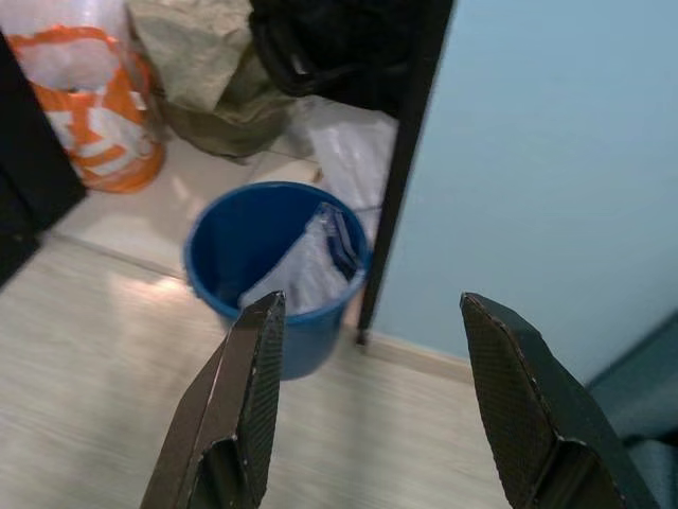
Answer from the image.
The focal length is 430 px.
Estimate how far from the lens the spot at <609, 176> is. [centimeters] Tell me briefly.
Somewhere near 47.6 cm.
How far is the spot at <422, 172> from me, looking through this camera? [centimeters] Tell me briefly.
About 54.9 cm.
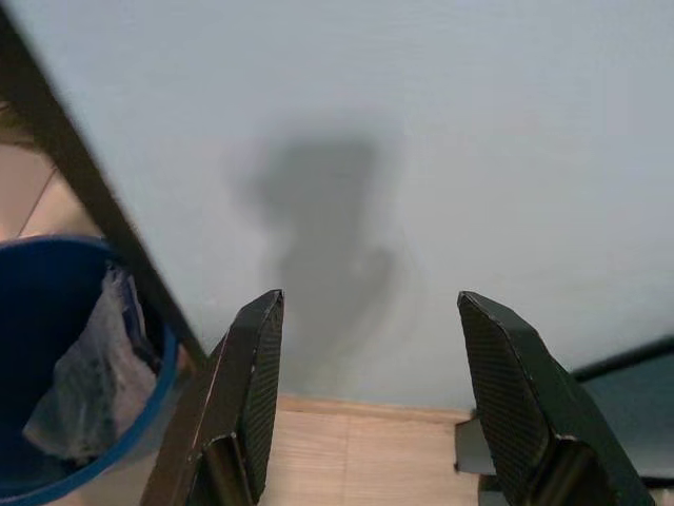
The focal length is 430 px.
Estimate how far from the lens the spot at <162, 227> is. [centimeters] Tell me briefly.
Somewhere near 24.8 cm.
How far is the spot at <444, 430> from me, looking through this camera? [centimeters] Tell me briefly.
About 77.0 cm.
